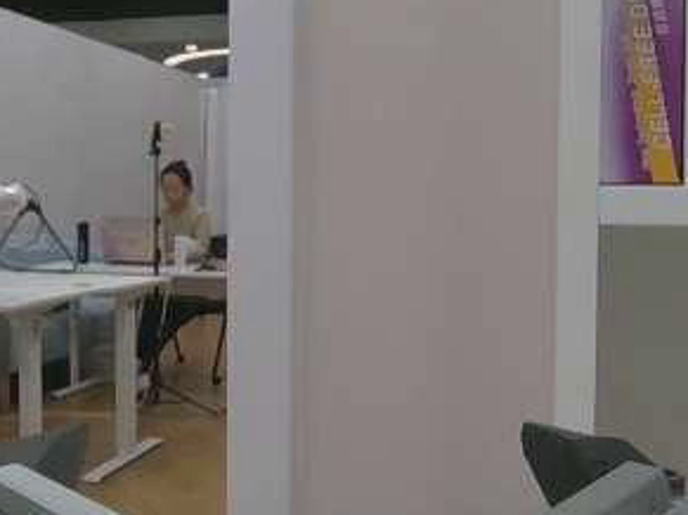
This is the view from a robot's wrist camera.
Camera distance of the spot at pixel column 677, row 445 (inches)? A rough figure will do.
26
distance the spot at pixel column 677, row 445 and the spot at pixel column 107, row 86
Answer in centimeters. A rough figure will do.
580
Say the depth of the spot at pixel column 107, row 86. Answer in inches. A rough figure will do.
237
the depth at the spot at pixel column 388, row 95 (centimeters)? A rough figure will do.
70
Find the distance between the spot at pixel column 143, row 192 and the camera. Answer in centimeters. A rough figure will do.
639
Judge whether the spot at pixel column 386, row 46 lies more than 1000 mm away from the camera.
no
